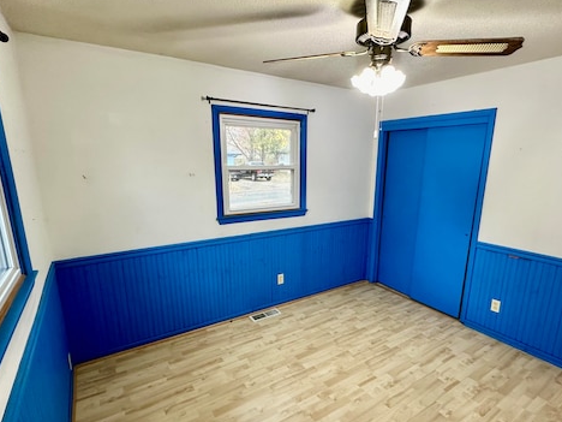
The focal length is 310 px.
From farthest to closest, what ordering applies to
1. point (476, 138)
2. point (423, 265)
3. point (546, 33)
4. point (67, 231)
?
point (423, 265) → point (476, 138) → point (67, 231) → point (546, 33)

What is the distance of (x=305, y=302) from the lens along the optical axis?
354 centimetres

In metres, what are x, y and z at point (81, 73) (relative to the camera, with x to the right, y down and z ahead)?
(-1.39, -0.94, 2.32)

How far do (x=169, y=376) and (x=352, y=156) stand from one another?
9.72 feet

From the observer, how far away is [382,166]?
3863mm

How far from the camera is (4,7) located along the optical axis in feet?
5.88

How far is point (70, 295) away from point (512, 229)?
3.69 meters

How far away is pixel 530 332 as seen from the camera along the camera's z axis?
252cm

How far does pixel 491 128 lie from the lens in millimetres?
2766

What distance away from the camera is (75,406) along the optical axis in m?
2.04

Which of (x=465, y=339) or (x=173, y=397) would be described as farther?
(x=465, y=339)

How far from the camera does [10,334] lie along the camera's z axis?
1.05 meters

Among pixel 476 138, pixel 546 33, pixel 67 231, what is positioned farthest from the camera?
pixel 476 138

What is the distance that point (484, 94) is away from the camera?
2.82 metres

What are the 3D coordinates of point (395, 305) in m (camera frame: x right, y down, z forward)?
(1.33, 1.10, 3.44)

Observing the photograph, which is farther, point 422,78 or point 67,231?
point 422,78

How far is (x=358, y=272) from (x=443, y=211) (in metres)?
1.37

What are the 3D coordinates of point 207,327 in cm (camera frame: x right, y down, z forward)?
(-71, 115, 299)

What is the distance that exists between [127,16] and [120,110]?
2.46ft

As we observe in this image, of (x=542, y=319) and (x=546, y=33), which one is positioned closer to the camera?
(x=546, y=33)

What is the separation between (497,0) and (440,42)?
43 cm

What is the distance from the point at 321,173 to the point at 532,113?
193 cm

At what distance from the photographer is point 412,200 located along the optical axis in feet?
11.7
